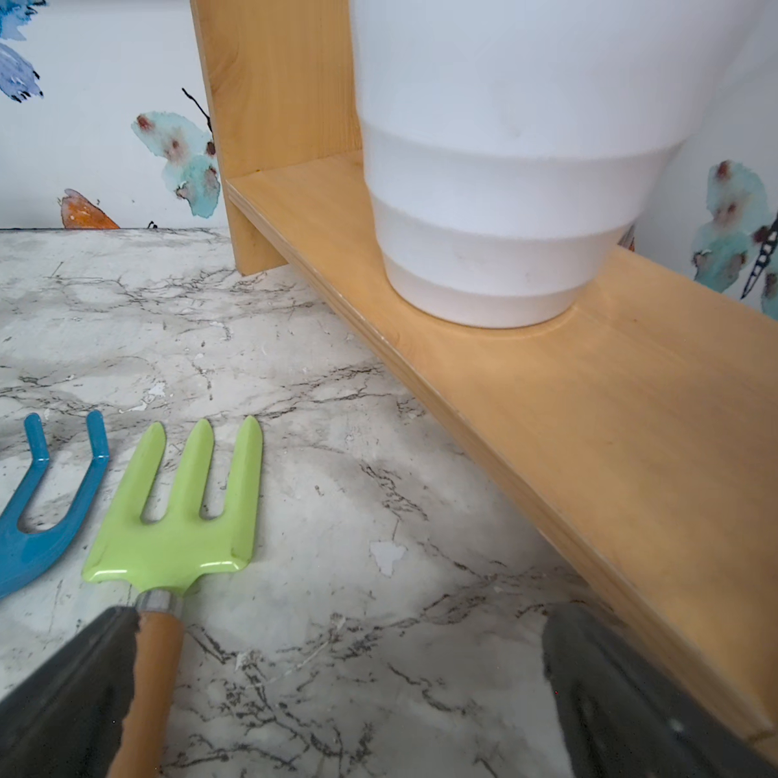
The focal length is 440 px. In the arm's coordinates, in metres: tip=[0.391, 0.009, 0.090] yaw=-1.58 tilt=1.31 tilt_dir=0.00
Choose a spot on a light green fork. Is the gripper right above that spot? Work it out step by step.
Light green fork: pixel (185, 526)
Going straight down, the gripper lands at: (330, 739)
Gap right in the picture ≈ -0.066 m
Gap up in the picture ≈ 0.068 m
Picture right, in the arm's axes = (cos(yaw), sin(yaw)) = (cos(-1.58), sin(-1.58)) = (-0.009, -1.000)
Picture up, in the arm's axes = (-sin(yaw), cos(yaw)) = (1.000, -0.009)
Move = gap right × picture right + gap up × picture up = -0.066 × (-0.009, -1.000) + 0.068 × (1.000, -0.009) = (0.069, 0.065) m
Goal = tip + move = (0.391, 0.009) + (0.069, 0.065) = (0.460, 0.074) m
Distance to move = √(0.069² + 0.065²) = 0.095 m
Lined up (within 0.02 m)? 0.095 ≥ 0.02, so no
